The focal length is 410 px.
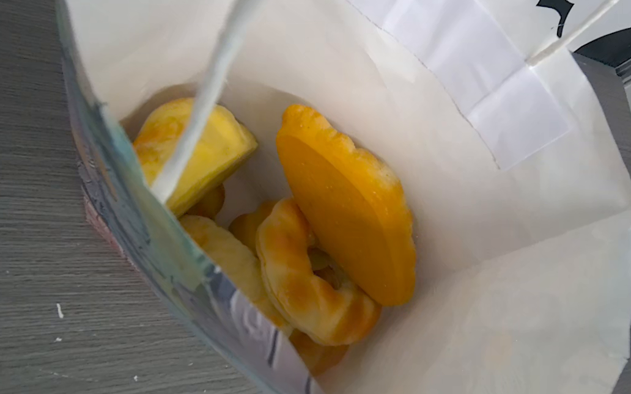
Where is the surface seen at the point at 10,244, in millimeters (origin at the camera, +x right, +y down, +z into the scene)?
(-210, 32, 306)

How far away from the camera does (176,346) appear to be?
12.71 inches

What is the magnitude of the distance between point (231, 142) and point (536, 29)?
0.558 feet

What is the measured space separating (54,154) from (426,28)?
11.40 inches

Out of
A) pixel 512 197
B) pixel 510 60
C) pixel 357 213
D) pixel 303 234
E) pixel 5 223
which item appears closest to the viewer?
pixel 510 60

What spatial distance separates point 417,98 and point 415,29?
0.035m

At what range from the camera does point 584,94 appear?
169 mm

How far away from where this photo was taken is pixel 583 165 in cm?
17.5

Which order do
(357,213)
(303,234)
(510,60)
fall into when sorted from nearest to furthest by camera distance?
(510,60) < (357,213) < (303,234)

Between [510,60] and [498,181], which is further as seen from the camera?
[498,181]

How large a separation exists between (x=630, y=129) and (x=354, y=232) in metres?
0.749

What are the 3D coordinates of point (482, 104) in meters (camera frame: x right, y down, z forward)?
(0.083, -0.043, 0.198)

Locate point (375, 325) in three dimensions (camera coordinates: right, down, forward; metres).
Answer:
(0.040, 0.079, 0.261)

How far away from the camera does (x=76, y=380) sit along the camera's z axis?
29.5 cm

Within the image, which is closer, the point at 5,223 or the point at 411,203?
the point at 411,203

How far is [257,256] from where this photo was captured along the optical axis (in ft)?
0.849

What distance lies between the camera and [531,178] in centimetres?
19.5

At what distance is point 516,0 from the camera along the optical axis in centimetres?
17.1

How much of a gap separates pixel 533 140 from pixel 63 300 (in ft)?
1.050

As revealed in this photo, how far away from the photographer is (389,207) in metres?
0.235

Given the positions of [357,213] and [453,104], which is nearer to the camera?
[453,104]

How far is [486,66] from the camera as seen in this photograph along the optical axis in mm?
189

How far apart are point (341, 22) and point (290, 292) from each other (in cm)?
13.9
